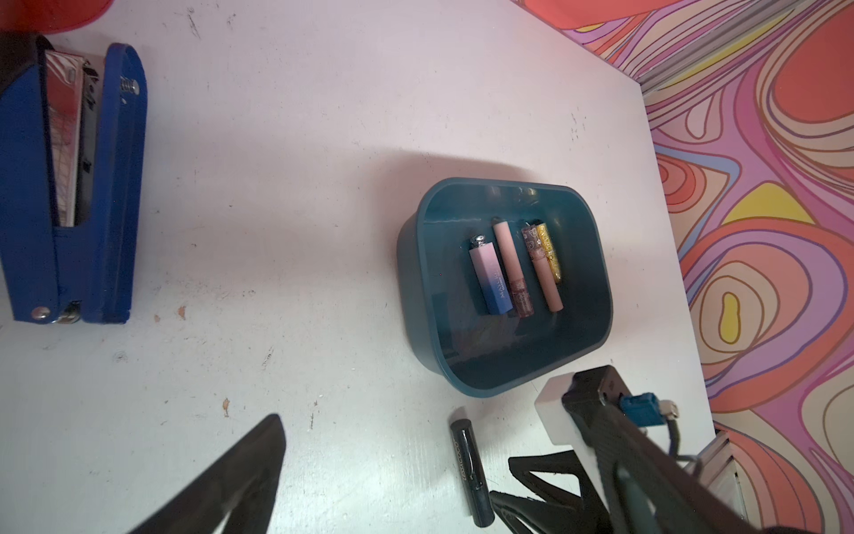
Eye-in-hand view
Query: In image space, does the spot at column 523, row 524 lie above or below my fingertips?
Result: In the photo, the spot at column 523, row 524 is below the fingertips.
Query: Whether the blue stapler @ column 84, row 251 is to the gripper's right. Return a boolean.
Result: False
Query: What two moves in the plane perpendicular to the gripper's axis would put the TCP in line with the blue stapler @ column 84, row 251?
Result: It's 17.4 cm to the left and 2.5 cm up in the gripper's frame.
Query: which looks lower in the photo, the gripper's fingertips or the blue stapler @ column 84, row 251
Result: The gripper's fingertips are lower in the photo.
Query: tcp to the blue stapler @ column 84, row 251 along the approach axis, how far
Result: Around 7.5 cm to go.
